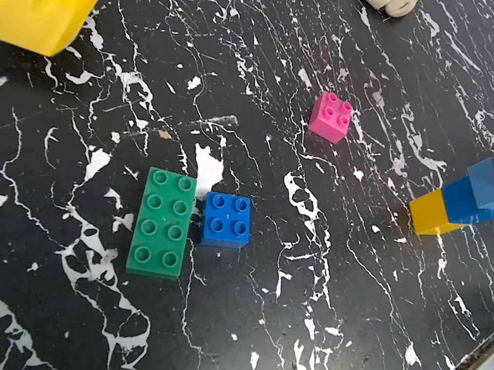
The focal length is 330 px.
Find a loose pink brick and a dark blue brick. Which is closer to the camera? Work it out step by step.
Loose pink brick: at (330, 118), depth: about 28.8 cm
Dark blue brick: at (225, 220), depth: about 22.2 cm
Compare the depths: 22.2 < 28.8
Closer to the camera: dark blue brick
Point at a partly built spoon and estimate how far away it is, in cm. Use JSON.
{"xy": [463, 203], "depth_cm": 26.2}
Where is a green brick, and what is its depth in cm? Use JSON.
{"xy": [162, 223], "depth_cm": 20.4}
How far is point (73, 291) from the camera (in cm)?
19.2
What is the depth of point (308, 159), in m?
0.29
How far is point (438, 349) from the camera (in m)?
0.29
